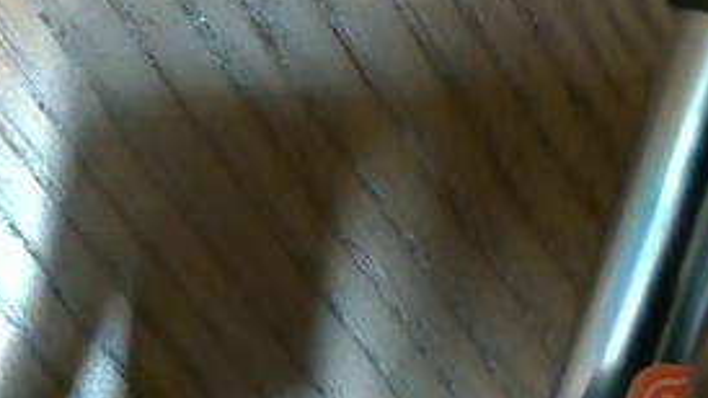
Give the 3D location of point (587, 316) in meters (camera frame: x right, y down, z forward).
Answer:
(0.019, 0.010, 0.068)

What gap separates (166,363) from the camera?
9.6cm

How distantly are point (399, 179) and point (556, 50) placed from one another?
2.0 centimetres

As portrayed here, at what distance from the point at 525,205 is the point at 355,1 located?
0.026 meters

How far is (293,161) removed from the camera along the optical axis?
0.086 metres

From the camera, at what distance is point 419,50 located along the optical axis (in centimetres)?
8.0

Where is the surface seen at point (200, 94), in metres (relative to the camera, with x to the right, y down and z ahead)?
(-0.015, -0.010, 0.085)

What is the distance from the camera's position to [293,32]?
8.2 cm

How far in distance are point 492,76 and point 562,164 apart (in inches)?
0.43

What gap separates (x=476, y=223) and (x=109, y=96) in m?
0.039

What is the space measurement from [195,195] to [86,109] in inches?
0.53

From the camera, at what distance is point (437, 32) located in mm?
79

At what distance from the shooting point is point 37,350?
3.86 inches

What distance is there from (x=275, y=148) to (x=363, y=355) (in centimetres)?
2.5

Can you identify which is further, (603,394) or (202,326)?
(202,326)

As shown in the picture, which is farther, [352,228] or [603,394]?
[352,228]

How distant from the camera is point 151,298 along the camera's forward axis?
0.093 m

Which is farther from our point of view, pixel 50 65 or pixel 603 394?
pixel 50 65

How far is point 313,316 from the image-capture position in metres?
0.091

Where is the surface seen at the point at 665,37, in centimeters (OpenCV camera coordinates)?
(2.9, -1.5, 7.6)

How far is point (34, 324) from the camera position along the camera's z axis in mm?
97
